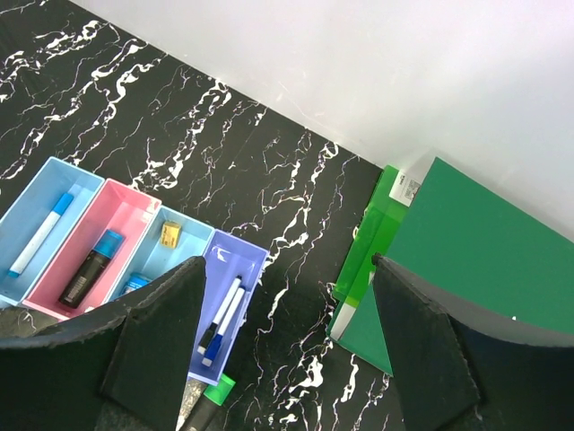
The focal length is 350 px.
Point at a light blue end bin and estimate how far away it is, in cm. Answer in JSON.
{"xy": [58, 177], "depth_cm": 45.4}
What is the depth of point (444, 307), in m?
0.09
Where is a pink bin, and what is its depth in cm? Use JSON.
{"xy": [120, 208], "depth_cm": 49.4}
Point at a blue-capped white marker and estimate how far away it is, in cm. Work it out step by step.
Pixel: (16, 268)
Edges: (12, 276), (69, 193)
Size in the image = sqrt((69 - 12)^2 + (276 - 193)^2) = 101 px
Physical size: about 12.3 cm
Distance from the camera = focal length * physical size / size in the image = 350 * 12.3 / 101 = 42.6 cm
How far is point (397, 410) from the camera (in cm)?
48.8
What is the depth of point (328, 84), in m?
0.51
